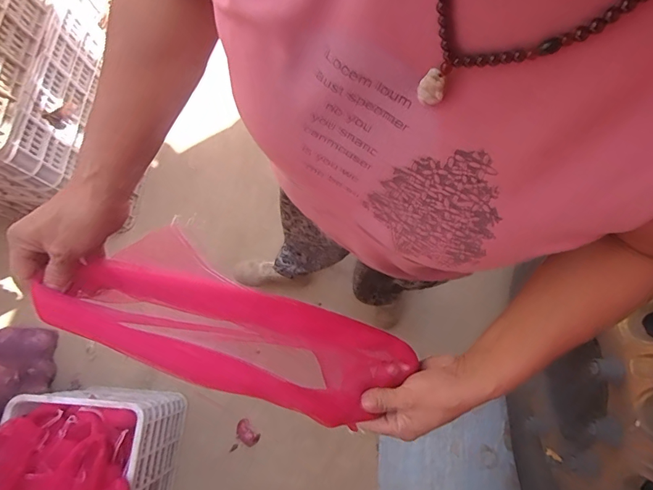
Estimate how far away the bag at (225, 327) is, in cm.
41.0
